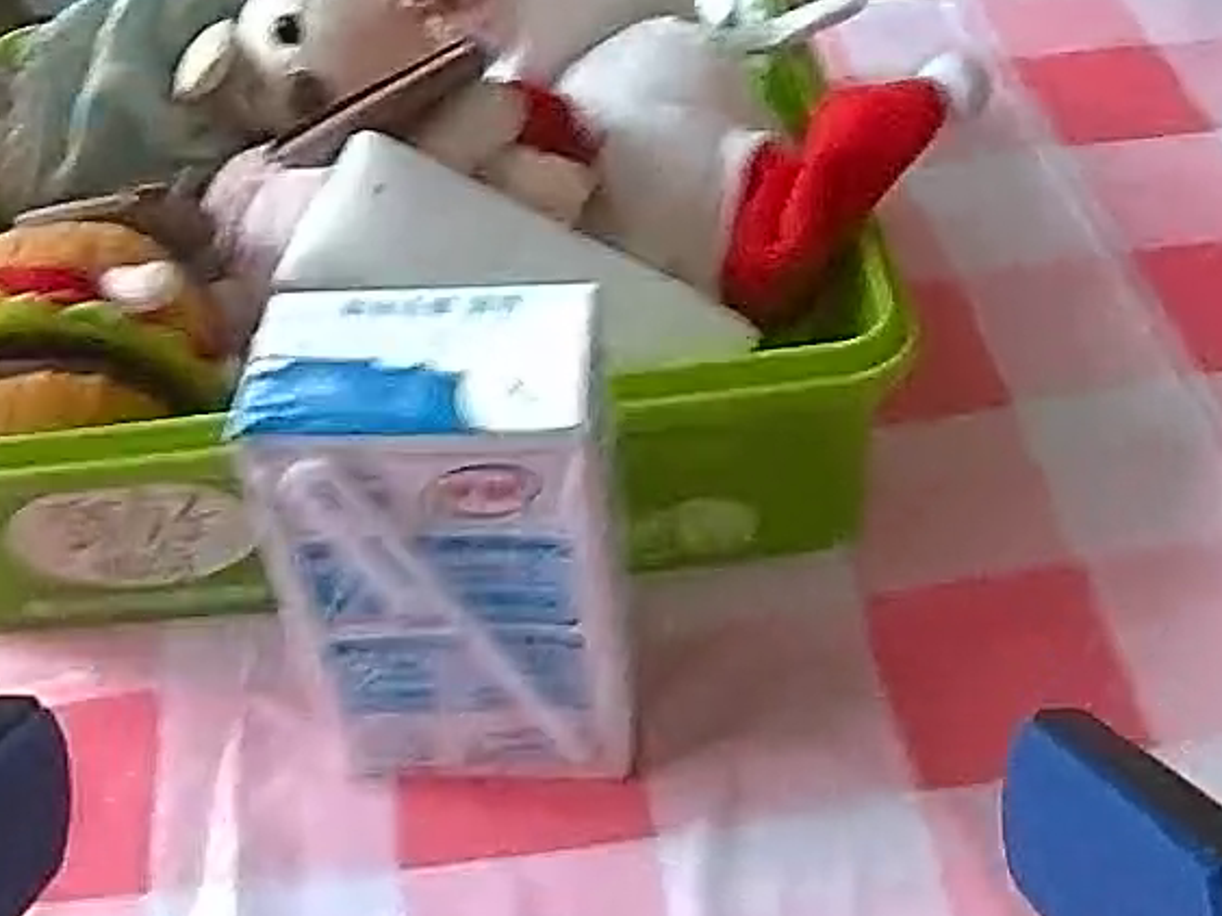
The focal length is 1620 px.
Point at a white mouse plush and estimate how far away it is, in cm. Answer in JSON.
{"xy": [350, 7], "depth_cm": 42.3}
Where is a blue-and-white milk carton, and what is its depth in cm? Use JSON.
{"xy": [448, 528], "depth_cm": 29.1}
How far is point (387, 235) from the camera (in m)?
0.34
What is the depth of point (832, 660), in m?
0.35
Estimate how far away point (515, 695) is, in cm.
32.1
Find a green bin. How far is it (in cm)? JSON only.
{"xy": [90, 528], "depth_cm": 36.3}
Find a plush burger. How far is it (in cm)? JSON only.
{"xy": [68, 311], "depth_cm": 36.0}
